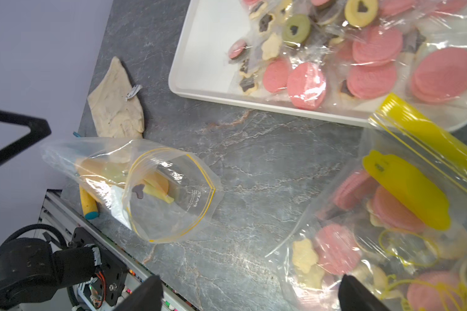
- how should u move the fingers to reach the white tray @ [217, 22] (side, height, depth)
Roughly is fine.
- 2 inches left, 6 inches up and 14 inches forward.
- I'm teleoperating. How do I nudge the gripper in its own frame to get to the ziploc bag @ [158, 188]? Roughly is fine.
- 6 inches left, 3 inches down and 9 inches forward.
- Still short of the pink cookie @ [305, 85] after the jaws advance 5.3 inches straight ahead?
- Yes.
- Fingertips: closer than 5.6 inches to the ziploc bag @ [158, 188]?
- No.
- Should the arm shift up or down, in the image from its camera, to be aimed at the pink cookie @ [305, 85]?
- Up.
